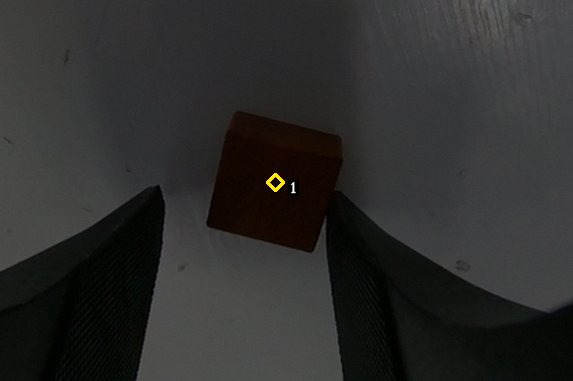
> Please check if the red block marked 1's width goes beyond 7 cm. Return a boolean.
false
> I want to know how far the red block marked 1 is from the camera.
about 13.6 cm
